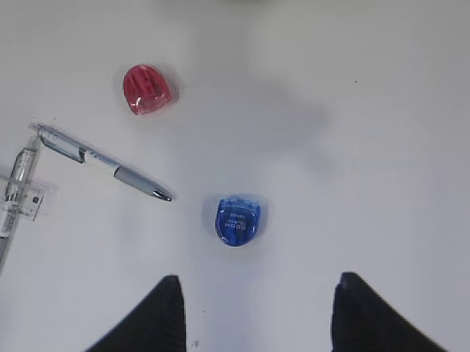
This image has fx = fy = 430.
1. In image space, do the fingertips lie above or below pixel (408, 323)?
Above.
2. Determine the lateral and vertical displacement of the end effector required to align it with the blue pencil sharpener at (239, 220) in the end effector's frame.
10 millimeters to the left and 100 millimeters down.
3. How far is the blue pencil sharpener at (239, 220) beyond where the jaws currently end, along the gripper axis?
229 millimeters.
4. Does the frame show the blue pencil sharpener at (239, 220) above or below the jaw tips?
Above.
